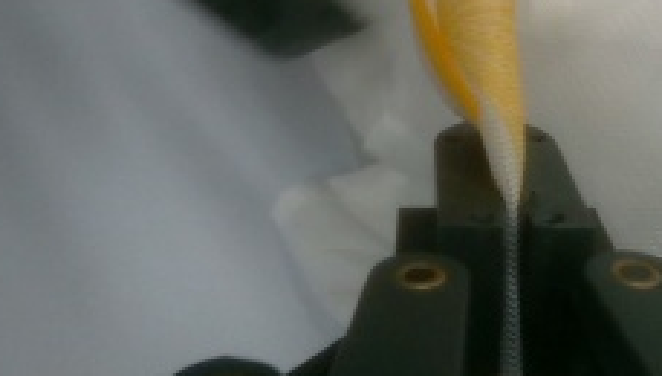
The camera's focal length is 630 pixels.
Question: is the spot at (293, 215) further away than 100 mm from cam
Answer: Yes

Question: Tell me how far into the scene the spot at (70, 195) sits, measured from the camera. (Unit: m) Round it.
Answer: About 0.19 m

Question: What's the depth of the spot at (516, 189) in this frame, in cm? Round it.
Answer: About 9 cm

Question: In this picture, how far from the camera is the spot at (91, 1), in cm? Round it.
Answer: About 21 cm

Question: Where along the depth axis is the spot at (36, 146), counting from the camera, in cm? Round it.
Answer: About 19 cm

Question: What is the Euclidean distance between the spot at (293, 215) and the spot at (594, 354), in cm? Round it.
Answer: About 12 cm

